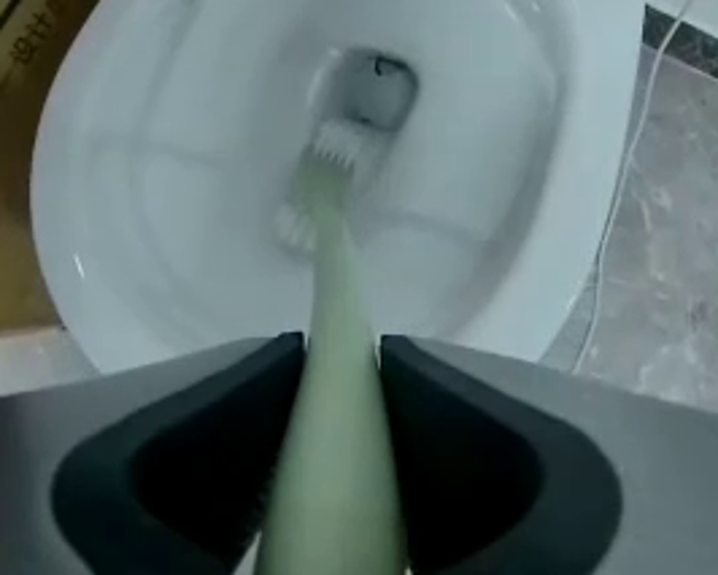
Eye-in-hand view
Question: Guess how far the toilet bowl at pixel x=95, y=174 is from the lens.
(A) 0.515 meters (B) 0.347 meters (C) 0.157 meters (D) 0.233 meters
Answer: (D) 0.233 meters

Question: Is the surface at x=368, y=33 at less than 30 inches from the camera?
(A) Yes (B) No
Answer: (A) Yes

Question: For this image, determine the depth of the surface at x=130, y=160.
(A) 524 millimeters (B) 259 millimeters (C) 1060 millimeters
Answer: (B) 259 millimeters

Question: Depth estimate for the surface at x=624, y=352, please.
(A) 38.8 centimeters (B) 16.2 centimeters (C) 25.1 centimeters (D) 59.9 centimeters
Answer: (D) 59.9 centimeters

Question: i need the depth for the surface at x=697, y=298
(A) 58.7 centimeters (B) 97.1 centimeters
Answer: (A) 58.7 centimeters

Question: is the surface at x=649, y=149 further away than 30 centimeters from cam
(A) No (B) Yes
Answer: (B) Yes

